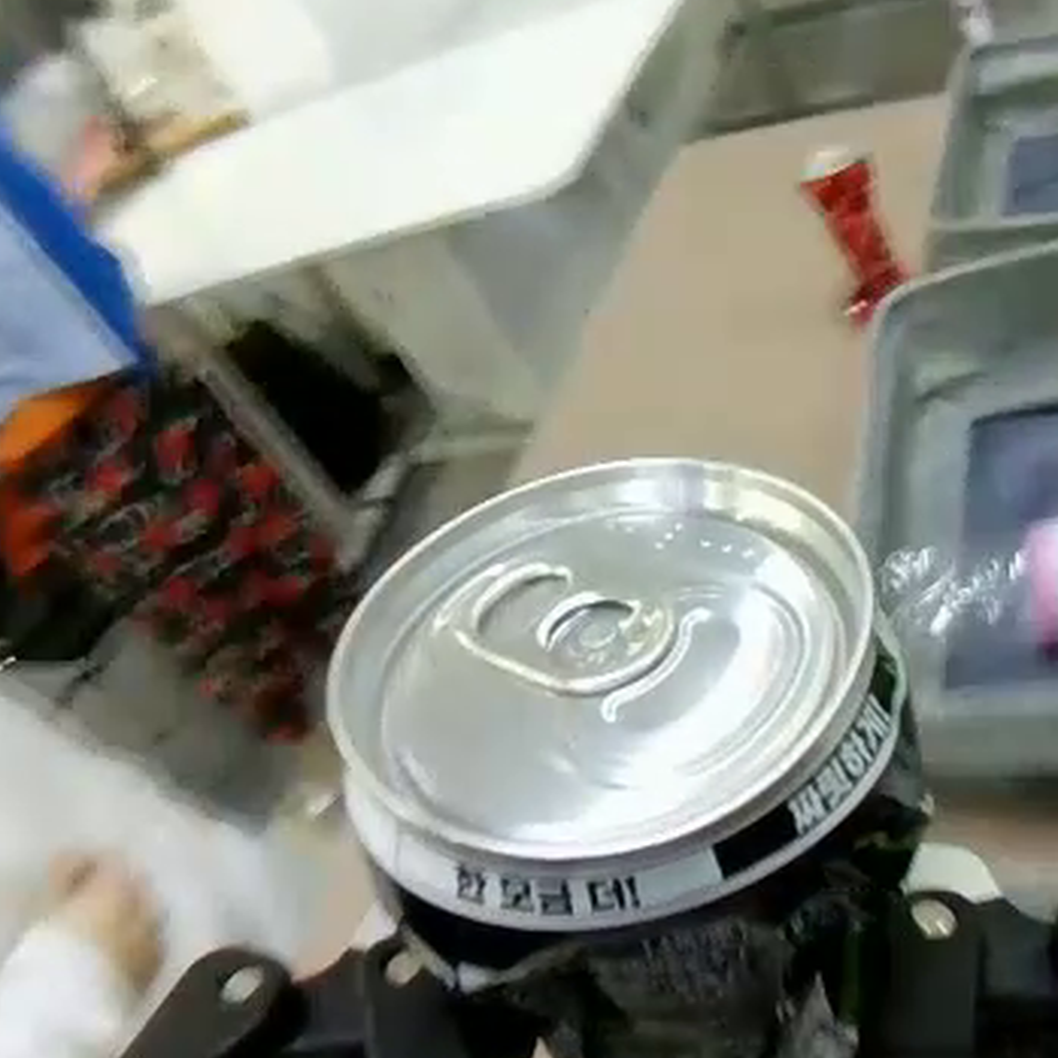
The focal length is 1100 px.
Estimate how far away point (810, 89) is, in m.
3.027
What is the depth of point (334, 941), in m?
0.584
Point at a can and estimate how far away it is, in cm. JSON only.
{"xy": [619, 723], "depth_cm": 9.8}
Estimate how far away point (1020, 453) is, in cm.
61.3
